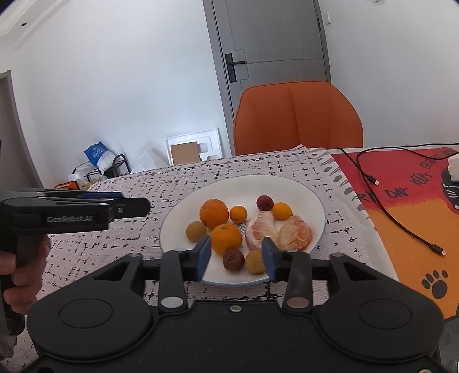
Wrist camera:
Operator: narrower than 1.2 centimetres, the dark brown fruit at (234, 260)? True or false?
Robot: false
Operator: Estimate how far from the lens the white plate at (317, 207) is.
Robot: approximately 25.1 centimetres
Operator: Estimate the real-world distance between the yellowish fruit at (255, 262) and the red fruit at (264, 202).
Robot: approximately 11.1 centimetres
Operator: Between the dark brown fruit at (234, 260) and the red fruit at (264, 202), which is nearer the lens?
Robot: the dark brown fruit
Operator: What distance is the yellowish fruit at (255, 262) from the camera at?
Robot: approximately 20.9 centimetres
